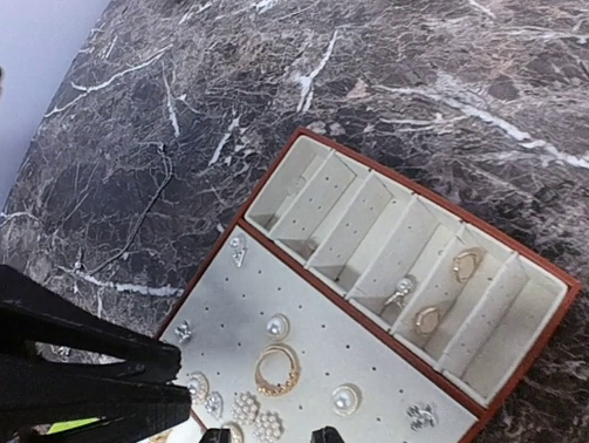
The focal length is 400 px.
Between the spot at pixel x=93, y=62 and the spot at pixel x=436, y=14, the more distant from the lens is the spot at pixel x=93, y=62.
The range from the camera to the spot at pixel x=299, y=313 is 17.3cm.
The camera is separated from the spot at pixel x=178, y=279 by 24.8cm.
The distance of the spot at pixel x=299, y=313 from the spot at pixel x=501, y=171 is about 11.5cm.
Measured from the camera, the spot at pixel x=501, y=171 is 17.2cm away.
